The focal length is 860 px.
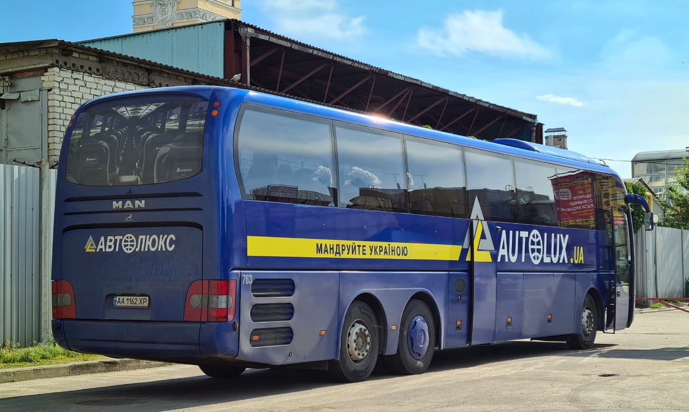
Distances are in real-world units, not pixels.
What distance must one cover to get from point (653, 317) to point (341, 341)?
17585 millimetres

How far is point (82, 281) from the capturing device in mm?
9516

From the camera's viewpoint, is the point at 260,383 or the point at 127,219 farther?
the point at 260,383

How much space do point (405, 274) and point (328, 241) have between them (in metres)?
1.76

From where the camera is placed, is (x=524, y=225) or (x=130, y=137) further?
(x=524, y=225)

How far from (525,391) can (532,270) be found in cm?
532

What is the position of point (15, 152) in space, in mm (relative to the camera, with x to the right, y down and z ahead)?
(-6437, -1055, 16922)

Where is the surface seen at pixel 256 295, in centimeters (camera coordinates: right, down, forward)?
(-93, 94, 912)

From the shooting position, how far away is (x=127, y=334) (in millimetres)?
9125

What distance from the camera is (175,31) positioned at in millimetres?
25391

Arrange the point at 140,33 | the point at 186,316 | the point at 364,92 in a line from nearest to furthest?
the point at 186,316, the point at 140,33, the point at 364,92

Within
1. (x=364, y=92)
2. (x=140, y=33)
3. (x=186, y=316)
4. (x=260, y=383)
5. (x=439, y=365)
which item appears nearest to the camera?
(x=186, y=316)

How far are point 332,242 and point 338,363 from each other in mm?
1460

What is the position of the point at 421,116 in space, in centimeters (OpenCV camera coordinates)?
(316, -366, 3553)

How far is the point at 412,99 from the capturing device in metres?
33.7

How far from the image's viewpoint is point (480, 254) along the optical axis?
13.2m

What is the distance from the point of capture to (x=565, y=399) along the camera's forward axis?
877 centimetres

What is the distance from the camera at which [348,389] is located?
9.86m

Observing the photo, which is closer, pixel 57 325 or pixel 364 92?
pixel 57 325

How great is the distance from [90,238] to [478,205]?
20.2 feet

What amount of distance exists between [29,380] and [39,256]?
2555mm

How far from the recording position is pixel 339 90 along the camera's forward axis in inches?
1227

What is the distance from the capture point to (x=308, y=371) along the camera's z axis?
475 inches
